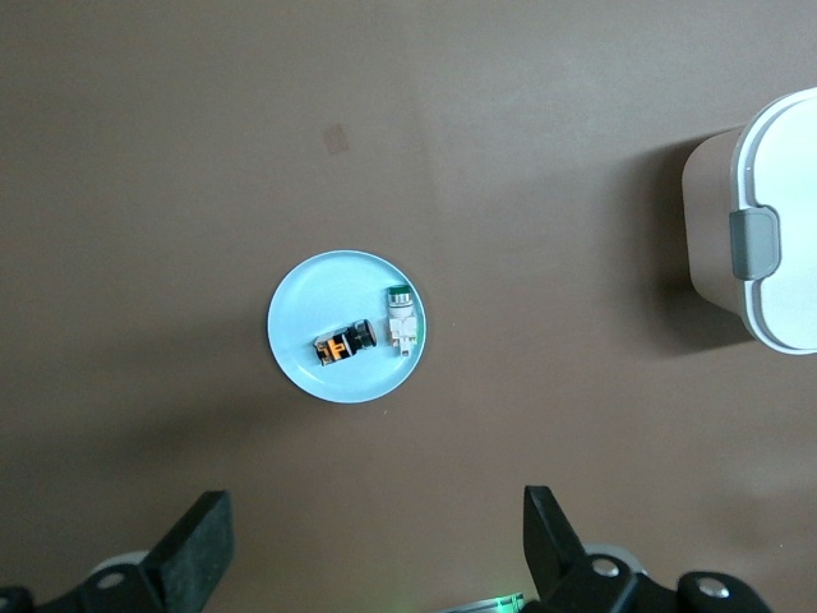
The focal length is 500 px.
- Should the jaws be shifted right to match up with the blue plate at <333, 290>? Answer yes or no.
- No.
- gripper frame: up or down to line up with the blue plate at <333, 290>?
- Up.
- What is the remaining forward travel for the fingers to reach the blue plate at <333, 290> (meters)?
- 0.427 meters.
